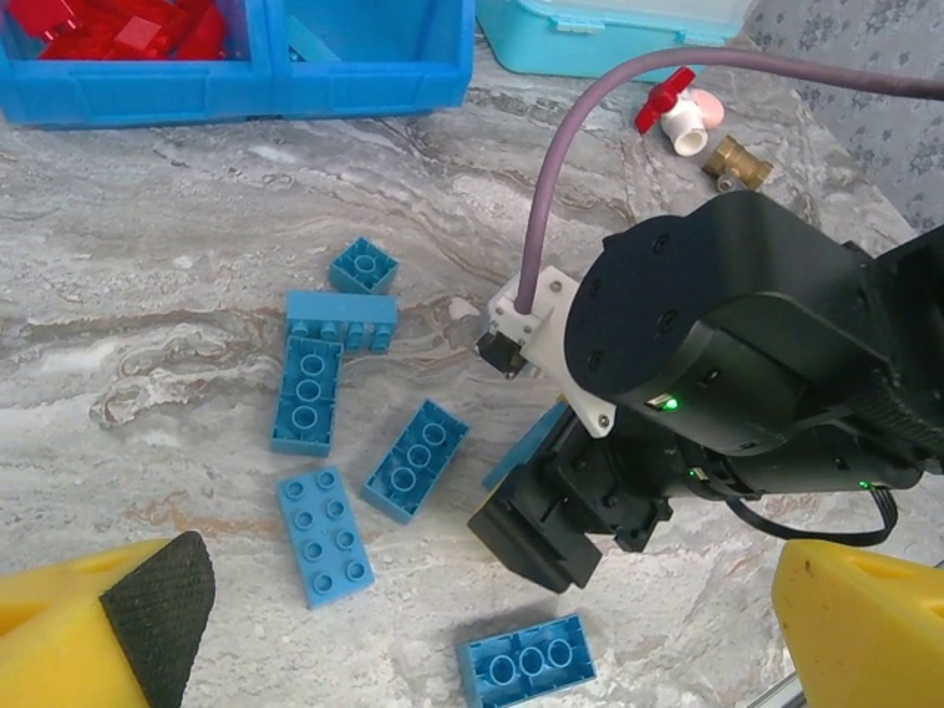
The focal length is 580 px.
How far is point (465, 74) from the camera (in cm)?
44.2
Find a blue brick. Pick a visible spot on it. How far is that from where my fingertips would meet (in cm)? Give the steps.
Where the fingertips would meet: pixel (487, 572), depth ≈ 9.3 cm
Blue brick: pixel (528, 661), depth ≈ 29.2 cm
Forward = object depth - fingertip depth = 29.2 - 9.3 = 19.9 cm
Right of the fingertips ≈ 2.4 cm
Down from the fingertips ≈ 12.1 cm
Total distance = sqrt(forward^2 + right^2 + down^2) = sqrt(19.9^2 + 2.4^2 + 12.1^2) = 23.4 cm
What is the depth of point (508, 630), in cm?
31.1
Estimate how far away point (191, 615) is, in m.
0.09
